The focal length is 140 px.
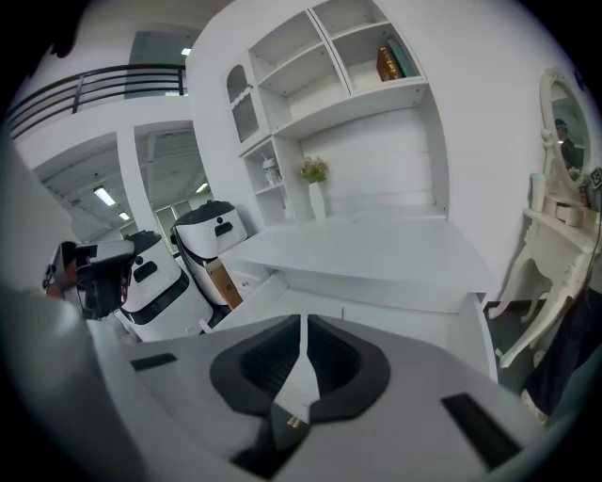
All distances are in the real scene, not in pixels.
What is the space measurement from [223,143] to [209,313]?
1555 mm

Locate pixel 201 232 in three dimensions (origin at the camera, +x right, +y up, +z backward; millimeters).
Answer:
(-770, 85, -931)

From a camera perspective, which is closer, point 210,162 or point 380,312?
point 380,312

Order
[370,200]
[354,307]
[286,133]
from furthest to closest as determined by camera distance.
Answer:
[370,200], [286,133], [354,307]

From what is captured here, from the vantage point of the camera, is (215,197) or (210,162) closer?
(210,162)

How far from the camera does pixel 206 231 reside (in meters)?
0.949

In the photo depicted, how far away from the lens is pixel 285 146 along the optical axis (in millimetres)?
673

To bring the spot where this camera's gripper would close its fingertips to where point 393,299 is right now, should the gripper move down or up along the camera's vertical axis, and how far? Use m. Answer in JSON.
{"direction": "down", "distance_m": 0.085}

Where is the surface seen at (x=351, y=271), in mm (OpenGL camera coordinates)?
(110, -64, -320)

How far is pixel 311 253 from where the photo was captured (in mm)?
459

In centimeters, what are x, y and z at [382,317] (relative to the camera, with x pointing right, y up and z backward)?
(19.3, -18.2, -30.3)

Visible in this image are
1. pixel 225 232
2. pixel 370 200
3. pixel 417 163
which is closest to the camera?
pixel 417 163

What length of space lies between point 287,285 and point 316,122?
2.464ft

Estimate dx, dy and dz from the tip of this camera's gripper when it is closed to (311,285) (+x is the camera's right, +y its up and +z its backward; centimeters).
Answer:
(3.1, -8.1, -34.3)

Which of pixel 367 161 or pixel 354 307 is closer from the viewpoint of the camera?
pixel 354 307

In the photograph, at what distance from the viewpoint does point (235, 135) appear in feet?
2.272

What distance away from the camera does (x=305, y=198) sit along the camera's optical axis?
0.823 metres

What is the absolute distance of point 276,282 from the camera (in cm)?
47.3

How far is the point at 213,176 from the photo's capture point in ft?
4.627

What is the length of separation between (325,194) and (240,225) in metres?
0.811

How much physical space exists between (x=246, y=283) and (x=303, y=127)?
2.678ft

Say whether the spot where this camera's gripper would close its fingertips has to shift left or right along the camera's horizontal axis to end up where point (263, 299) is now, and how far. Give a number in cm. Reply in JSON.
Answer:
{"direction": "left", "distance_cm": 12.1}

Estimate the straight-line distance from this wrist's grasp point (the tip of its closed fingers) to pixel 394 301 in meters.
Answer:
0.322

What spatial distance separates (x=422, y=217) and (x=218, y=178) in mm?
1812

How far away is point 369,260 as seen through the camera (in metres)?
0.340

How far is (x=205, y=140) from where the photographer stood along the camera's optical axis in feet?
4.015

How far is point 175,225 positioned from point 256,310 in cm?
113.0
